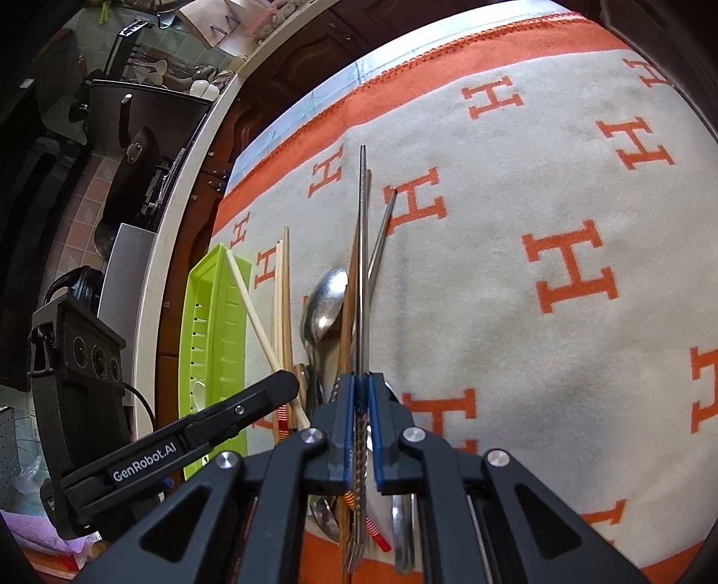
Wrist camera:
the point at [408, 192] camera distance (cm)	18.3
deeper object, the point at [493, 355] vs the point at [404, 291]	point at [404, 291]
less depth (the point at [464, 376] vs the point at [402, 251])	point at [464, 376]
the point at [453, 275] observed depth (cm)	15.1
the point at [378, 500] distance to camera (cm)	14.8
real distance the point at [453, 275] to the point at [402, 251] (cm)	4.1
